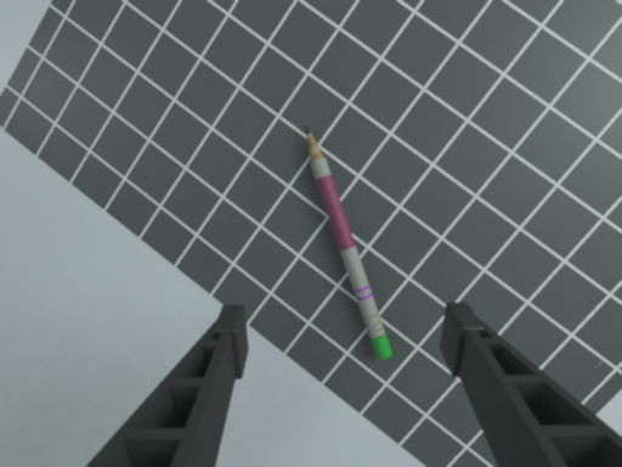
I'm teleoperating. How do I nudge the gripper in its own frame to get to the pen? Tell me briefly. Should be 0.007 meters to the right, 0.001 meters up and 0.062 meters forward.
How far must the arm move sideways so the gripper is aligned with the spot at pixel (105, 372)? Tell me briefly. Probably 0.137 meters to the left.
Approach-axis distance from fingertips to the spot at pixel (433, 229), please. Tell me briefly. It's 0.067 meters.
